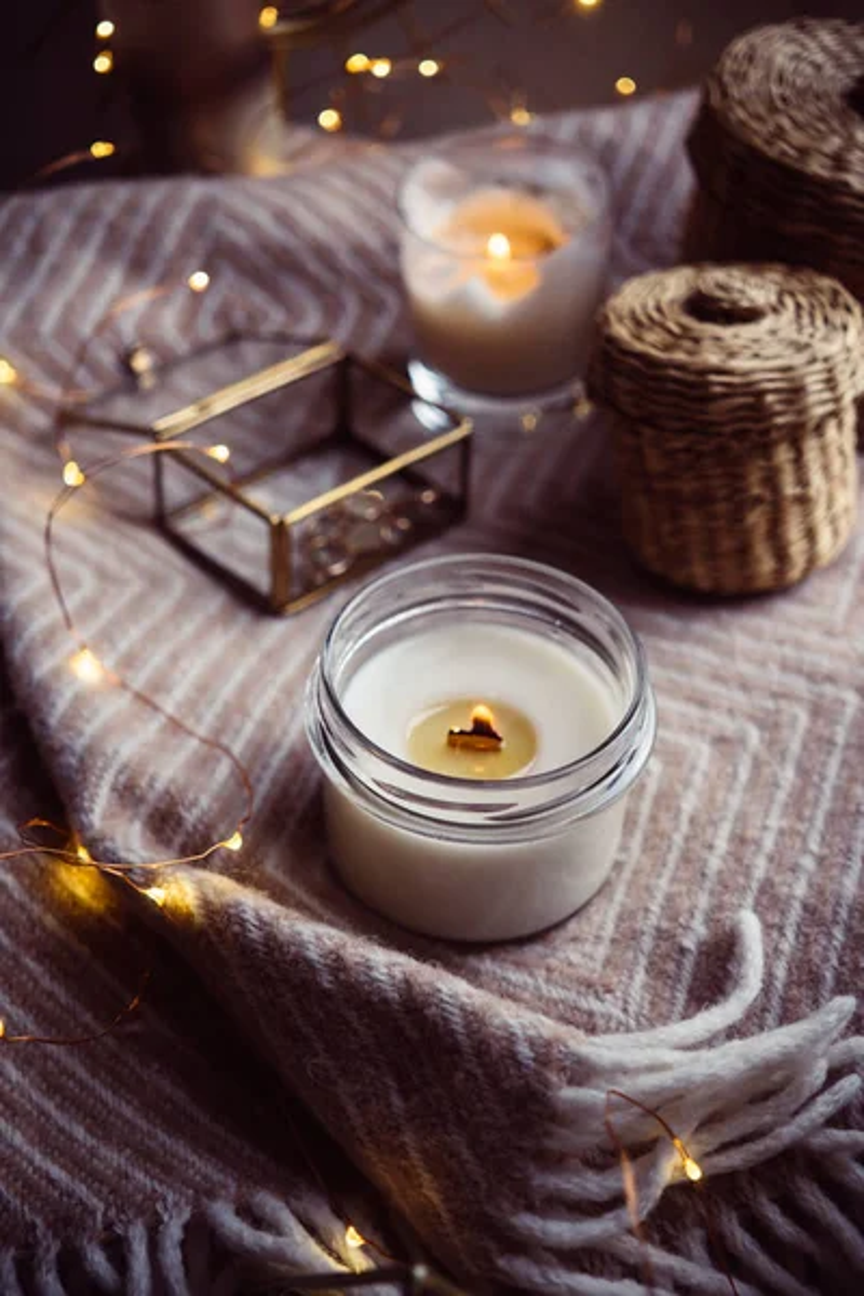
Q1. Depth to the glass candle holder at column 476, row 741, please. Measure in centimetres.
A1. about 59.8 cm

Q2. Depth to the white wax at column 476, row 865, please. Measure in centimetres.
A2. about 58.3 cm

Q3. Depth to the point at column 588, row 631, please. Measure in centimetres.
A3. about 63.0 cm

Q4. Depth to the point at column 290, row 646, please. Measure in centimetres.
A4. about 68.1 cm

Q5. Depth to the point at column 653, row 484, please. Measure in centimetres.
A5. about 67.6 cm

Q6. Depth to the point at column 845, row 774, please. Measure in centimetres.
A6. about 64.5 cm

